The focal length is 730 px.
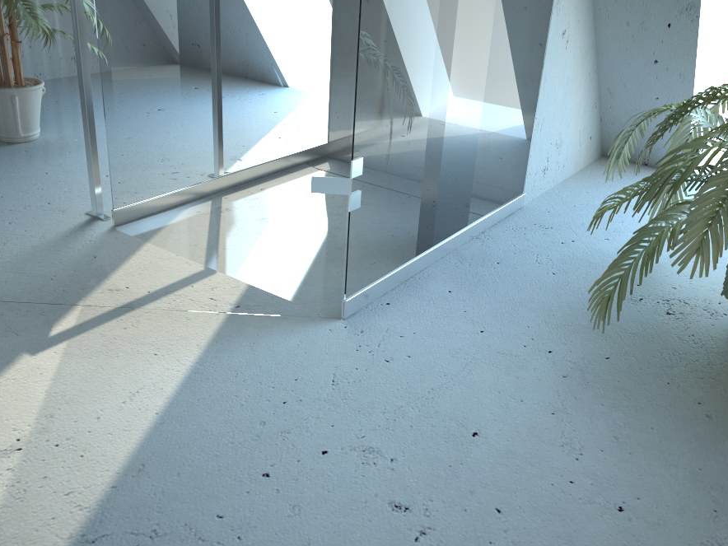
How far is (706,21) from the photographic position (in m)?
2.89

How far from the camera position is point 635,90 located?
326 cm

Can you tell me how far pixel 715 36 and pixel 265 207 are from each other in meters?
2.31

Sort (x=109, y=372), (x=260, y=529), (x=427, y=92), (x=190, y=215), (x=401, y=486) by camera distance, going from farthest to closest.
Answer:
(x=427, y=92)
(x=190, y=215)
(x=109, y=372)
(x=401, y=486)
(x=260, y=529)

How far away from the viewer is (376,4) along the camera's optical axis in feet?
5.75

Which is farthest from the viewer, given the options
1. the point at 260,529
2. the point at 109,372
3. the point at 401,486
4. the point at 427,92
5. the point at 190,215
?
the point at 427,92

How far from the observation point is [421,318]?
210cm

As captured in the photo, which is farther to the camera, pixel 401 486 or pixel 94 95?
pixel 94 95

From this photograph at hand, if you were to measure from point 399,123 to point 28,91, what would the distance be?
95cm

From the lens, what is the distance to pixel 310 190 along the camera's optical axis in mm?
1901

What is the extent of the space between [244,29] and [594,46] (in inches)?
77.2

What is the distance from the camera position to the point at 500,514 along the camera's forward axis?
56.0 inches

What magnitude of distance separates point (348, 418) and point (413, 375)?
0.81 feet

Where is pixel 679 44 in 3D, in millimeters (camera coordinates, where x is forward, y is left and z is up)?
(2933, -1279, 924)

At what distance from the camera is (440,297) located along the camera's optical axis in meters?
2.22

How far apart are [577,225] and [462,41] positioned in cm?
100

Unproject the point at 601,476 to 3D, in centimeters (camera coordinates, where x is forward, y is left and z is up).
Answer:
(154, -50, -43)

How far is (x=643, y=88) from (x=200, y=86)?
2.22m

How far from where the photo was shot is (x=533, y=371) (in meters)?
1.88

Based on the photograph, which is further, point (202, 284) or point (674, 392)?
point (202, 284)

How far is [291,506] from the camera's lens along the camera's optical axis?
1.41 metres

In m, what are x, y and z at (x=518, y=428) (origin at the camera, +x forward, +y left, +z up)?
(1.67, -0.35, -0.35)
